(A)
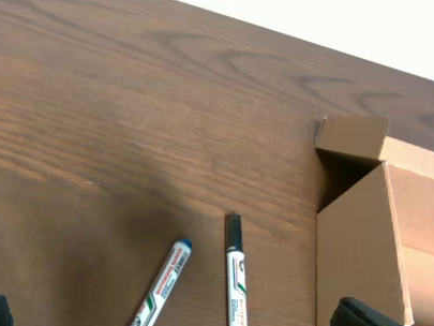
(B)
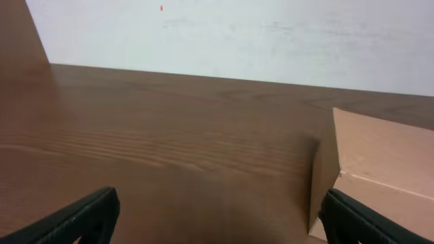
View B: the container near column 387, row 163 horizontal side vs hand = Right
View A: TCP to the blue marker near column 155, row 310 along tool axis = 132 millimeters
